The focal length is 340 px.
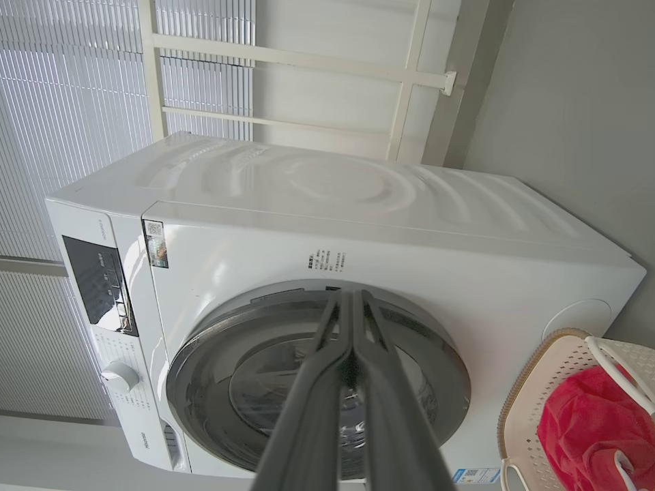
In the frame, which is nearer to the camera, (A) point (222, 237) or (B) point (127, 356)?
(A) point (222, 237)

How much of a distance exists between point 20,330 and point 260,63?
1981 millimetres

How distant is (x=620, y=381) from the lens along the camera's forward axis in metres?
0.338

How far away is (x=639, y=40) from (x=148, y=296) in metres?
0.910

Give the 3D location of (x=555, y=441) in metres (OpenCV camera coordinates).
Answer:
(0.350, 0.302, 0.470)

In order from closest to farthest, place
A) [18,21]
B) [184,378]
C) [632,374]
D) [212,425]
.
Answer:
[632,374], [184,378], [212,425], [18,21]

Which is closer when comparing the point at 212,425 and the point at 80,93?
the point at 212,425

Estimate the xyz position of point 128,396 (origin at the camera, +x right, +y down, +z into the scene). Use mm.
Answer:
(-363, 275, 592)

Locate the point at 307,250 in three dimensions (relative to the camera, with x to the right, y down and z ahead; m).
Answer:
(-0.028, 0.008, 0.448)

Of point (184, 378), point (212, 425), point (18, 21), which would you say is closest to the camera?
point (184, 378)

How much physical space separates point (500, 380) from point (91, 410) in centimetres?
254.3

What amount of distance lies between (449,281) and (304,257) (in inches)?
8.23

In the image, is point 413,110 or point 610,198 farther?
point 413,110

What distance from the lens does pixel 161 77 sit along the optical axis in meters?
1.236

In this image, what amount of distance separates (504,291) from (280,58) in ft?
3.715

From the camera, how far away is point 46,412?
212.9cm

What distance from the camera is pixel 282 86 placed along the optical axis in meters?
1.346

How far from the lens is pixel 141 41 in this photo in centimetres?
127.9

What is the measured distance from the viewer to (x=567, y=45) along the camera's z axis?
74.8 cm

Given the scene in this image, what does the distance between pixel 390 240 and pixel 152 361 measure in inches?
17.06

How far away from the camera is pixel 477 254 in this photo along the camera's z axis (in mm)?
449

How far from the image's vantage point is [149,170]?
1.872 feet

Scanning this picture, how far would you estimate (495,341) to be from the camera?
1.691 feet
